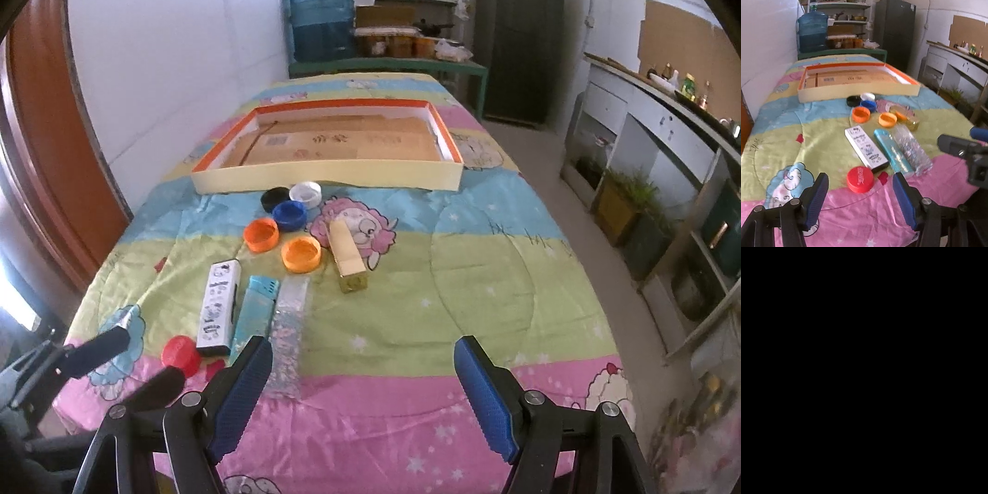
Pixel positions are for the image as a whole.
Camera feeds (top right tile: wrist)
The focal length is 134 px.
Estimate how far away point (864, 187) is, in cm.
13.3
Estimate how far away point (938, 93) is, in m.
1.27
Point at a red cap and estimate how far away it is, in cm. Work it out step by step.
Location: (860, 182)
Edges: (846, 179), (874, 179)
Apparent size = 874 − 846 = 28 px
Real size ≈ 2.9 cm
Distance = focal length × real size / apparent size = 134 × 2.9 / 28 = 13.9 cm
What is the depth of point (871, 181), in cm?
13.7
